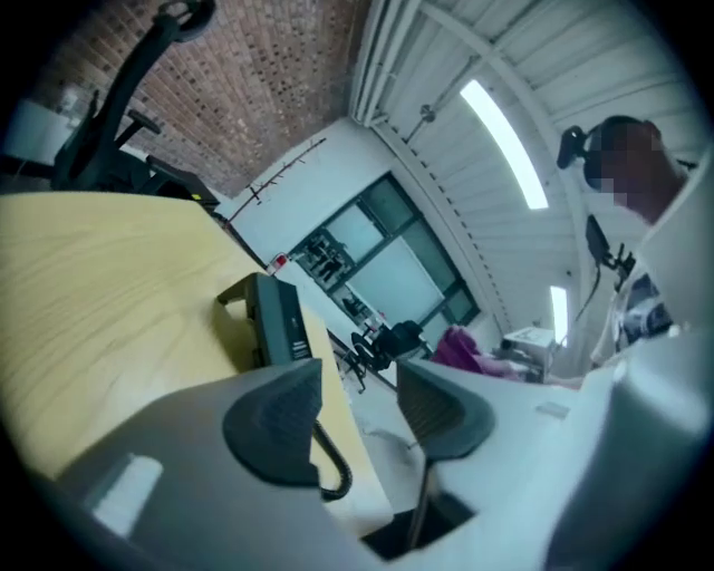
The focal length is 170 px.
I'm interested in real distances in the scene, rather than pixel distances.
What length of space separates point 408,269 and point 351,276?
1.003m

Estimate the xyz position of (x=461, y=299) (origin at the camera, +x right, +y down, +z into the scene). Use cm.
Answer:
(214.1, 37.5, 315.7)

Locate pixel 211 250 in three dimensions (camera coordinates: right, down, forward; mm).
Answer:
(-332, -70, 310)

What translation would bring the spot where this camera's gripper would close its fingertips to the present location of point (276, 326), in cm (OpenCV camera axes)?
(-12.2, 1.0, 10.8)

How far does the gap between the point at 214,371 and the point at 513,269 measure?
319.4cm

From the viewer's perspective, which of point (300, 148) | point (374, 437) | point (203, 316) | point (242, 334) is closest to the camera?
point (203, 316)

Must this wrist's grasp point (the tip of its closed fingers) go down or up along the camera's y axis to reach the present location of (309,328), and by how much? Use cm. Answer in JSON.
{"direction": "down", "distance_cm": 8.2}

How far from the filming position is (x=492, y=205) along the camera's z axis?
1.702 meters

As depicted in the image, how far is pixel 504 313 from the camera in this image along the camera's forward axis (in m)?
2.917

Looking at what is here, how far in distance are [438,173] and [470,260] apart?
1515 millimetres

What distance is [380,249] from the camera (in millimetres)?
2710

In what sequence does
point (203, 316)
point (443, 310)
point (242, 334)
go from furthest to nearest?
1. point (443, 310)
2. point (242, 334)
3. point (203, 316)

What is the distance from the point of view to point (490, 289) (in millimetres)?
2759

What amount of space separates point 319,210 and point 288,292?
2.250 m

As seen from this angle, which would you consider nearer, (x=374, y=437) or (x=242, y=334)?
(x=242, y=334)

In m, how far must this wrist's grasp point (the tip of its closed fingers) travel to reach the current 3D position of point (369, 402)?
2.182

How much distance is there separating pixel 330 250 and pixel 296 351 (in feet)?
8.083

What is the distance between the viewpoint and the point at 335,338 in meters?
2.593

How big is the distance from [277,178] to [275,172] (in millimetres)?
110

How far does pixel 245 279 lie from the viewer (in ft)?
0.723

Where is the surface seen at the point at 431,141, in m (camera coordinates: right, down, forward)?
(0.962, -1.842, 1.727)

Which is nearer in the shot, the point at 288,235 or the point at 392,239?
the point at 288,235

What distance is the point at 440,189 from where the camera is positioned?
228.9cm

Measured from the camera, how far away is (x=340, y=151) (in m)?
2.118

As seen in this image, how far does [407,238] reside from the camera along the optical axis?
2784 millimetres

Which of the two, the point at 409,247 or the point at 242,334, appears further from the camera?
the point at 409,247

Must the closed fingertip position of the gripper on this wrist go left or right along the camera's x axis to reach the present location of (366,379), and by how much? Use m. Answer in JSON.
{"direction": "right", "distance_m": 0.116}
